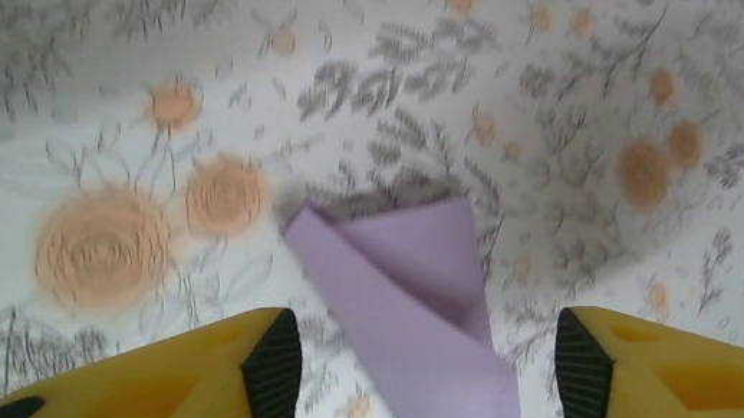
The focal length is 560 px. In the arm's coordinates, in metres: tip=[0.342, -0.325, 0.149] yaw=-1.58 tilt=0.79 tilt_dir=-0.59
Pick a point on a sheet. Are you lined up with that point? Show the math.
Sheet: at (572, 5)
Where the gripper would land if lowered straight down: (255, 278)
Offset right in the image ≈ 0.160 m
Offset up in the image ≈ 0.134 m
Image right, in the arm's axes = (cos(yaw), sin(yaw)) = (cos(-1.58), sin(-1.58)) = (-0.009, -1.000)
Image up, in the arm's axes = (-sin(yaw), cos(yaw)) = (1.000, -0.009)
Move = offset right * image right + offset up * image up = 0.160 * (-0.009, -1.000) + 0.134 * (1.000, -0.009) = (0.133, -0.161) m
Target = tip + move = (0.342, -0.325) + (0.133, -0.161) = (0.475, -0.486) m
Length of the move = sqrt(0.133^2 + (-0.161)^2) = 0.209 m
Lined up (within 0.02 m)? 0.209 >= 0.02, so no
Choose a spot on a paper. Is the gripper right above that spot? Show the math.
Paper: at (400, 277)
Where the gripper would land if lowered straight down: (255, 278)
Offset right in the image ≈ 0.056 m
Offset up in the image ≈ -0.002 m
Image right, in the arm's axes = (cos(yaw), sin(yaw)) = (cos(-1.58), sin(-1.58)) = (-0.009, -1.000)
Image up, in the arm's axes = (-sin(yaw), cos(yaw)) = (1.000, -0.009)
Move = offset right * image right + offset up * image up = 0.056 * (-0.009, -1.000) + (-0.002) * (1.000, -0.009) = (-0.003, -0.056) m
Target = tip + move = (0.342, -0.325) + (-0.003, -0.056) = (0.339, -0.381) m
Length of the move = sqrt((-0.003)^2 + (-0.056)^2) = 0.056 m
Lined up (within 0.02 m)? 0.056 >= 0.02, so no
